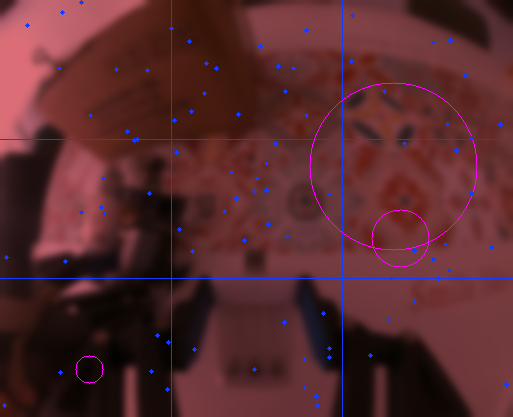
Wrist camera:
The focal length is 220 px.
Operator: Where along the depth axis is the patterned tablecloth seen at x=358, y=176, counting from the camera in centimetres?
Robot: Roughly 17.6 centimeters.
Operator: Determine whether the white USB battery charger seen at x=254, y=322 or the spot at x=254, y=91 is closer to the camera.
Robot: Going with the white USB battery charger seen at x=254, y=322.
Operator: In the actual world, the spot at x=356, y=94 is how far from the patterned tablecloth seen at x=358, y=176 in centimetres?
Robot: About 11.3 centimeters, straight-line.
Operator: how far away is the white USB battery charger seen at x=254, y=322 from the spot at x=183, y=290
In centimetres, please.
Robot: It's about 9.4 centimeters.
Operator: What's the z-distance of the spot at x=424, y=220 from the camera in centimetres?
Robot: Estimated at 14.9 centimeters.
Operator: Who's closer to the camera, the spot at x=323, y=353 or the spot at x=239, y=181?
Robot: The spot at x=323, y=353 is nearer.
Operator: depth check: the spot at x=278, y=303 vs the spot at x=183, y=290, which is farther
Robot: It's the spot at x=183, y=290.
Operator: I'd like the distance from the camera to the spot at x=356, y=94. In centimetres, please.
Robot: It's about 21.0 centimeters away.
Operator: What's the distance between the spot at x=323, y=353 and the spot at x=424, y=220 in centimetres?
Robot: It comes to 15.8 centimeters.
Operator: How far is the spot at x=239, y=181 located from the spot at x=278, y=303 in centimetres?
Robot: ~12.3 centimeters
